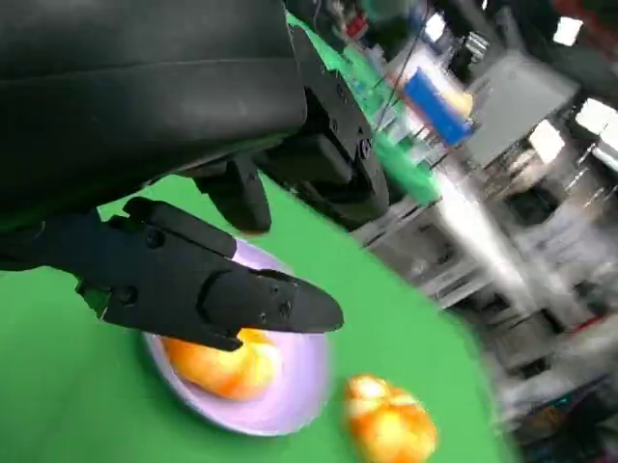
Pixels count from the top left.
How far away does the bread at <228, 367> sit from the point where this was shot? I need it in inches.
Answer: roughly 11 inches
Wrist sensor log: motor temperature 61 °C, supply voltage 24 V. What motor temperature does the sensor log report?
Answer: The reported motor temperature is 61 °C.
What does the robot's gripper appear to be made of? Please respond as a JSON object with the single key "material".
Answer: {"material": "black plastic"}
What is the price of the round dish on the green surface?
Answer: Cannot be determined from the photo.
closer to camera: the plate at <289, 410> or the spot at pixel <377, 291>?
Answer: the plate at <289, 410>
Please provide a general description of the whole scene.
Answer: A black robotic gripper extends over a bright green surface, above a pale purple dish holding an orange and yellow item. A similarly coloured item rests on the surface outside the dish. The background is tilted and blurred, with various indistinct objects and bright lights.
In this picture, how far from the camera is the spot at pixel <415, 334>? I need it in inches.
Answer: roughly 24 inches
